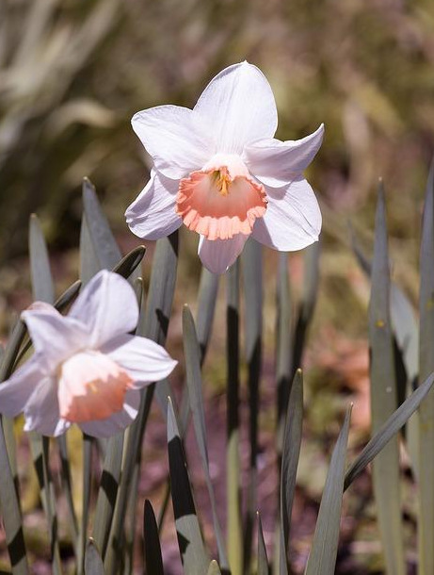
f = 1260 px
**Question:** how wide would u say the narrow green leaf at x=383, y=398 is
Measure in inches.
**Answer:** 0.5 in

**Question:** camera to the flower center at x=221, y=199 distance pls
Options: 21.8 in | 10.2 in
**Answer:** 21.8 in

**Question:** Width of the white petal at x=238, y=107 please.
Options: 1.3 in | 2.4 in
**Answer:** 1.3 in

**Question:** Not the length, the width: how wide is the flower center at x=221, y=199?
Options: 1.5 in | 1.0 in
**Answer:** 1.5 in

